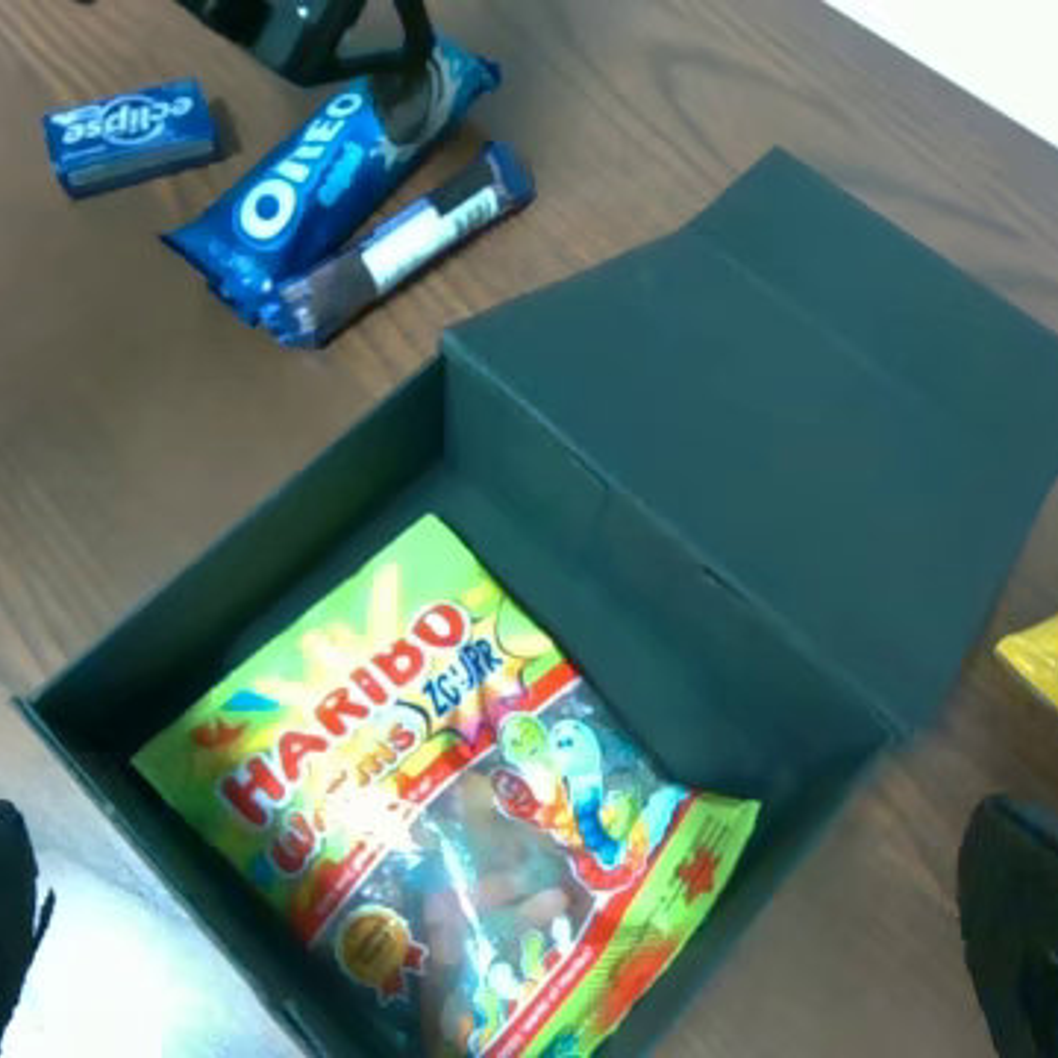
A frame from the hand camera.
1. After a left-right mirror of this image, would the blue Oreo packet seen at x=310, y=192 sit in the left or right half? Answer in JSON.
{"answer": "right"}
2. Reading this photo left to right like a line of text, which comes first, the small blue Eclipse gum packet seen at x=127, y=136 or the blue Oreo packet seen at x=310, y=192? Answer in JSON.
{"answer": "the small blue Eclipse gum packet"}
